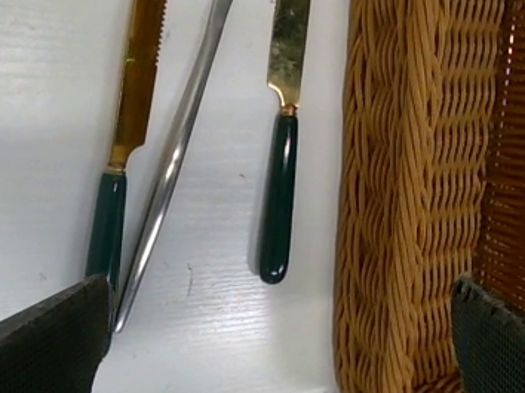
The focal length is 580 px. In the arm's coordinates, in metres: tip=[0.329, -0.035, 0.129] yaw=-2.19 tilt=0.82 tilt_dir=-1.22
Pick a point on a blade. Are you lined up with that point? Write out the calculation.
Blade: at (289, 34)
Spot straight below the gripper: (145, 205)
Gap right in the image: about 0.069 m
Gap up in the image: about 0.071 m
Image right, in the arm's axes = (cos(yaw), sin(yaw)) = (cos(-2.19), sin(-2.19)) = (-0.580, -0.814)
Image up, in the arm's axes = (-sin(yaw), cos(yaw)) = (0.814, -0.580)
Move = gap right * image right + gap up * image up = 0.069 * (-0.580, -0.814) + 0.071 * (0.814, -0.580) = (0.018, -0.097) m
Target = tip + move = (0.329, -0.035) + (0.018, -0.097) = (0.347, -0.132) m
Distance to move = sqrt(0.018^2 + (-0.097)^2) = 0.099 m
Lined up (within 0.02 m)? 0.099 >= 0.02, so no
